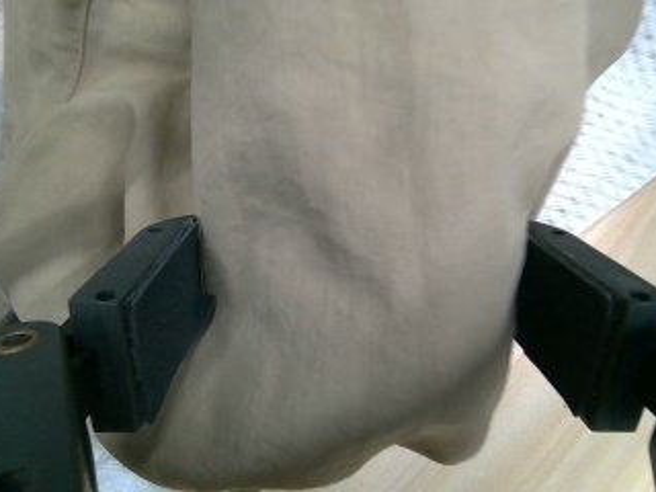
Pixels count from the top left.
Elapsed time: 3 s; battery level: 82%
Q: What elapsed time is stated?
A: The stated elapsed time is 3 s.
Q: the depth at the cloth @ (339,206) in centimetres? Roughly is fine.
A: 7
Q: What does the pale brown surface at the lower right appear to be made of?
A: It appears to be made of wood or a wood-patterned material.
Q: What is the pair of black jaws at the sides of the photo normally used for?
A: The jaws are normally used for grasping and holding objects.
Q: Quick sanity check: pixel (314,244) more than 15 centimeters out from the camera? (yes/no)
A: No.
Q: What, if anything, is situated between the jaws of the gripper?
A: A piece of beige fabric is situated between the jaws.
